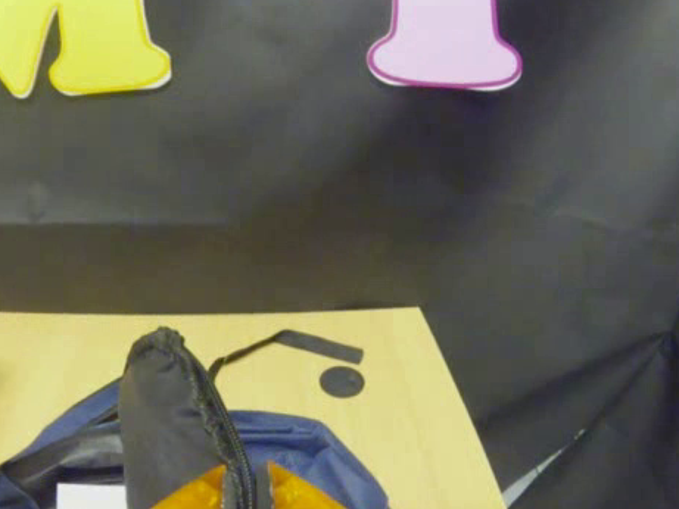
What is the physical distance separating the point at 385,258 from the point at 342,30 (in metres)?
0.336

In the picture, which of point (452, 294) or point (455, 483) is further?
point (452, 294)

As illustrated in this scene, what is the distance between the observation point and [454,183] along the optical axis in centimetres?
59.0

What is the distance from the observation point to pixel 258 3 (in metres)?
0.455

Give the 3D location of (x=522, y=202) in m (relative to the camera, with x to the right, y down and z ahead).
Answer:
(0.241, -0.081, 0.604)

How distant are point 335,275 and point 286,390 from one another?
0.634 feet

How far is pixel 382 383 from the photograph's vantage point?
1.948ft

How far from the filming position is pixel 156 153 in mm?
533

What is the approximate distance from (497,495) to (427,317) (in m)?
0.341

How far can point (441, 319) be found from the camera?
724 mm

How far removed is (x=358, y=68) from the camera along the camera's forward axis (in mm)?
499

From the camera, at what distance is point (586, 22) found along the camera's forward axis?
1.559ft

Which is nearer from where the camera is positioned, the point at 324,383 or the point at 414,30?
the point at 414,30

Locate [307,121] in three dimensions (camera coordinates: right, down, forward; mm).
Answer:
(-31, -170, 527)

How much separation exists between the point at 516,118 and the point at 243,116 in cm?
31.9

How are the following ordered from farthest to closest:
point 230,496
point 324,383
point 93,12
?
point 324,383 → point 93,12 → point 230,496

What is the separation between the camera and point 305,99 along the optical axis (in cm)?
51.3

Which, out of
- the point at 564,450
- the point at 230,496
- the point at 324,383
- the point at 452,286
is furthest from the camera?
the point at 564,450

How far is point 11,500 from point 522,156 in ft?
2.323

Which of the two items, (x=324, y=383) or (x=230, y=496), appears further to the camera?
(x=324, y=383)

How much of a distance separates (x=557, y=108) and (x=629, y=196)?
182mm

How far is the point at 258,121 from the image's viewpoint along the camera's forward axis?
52.3 centimetres

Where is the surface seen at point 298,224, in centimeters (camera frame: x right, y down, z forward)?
(-5.0, -4.4, 60.7)
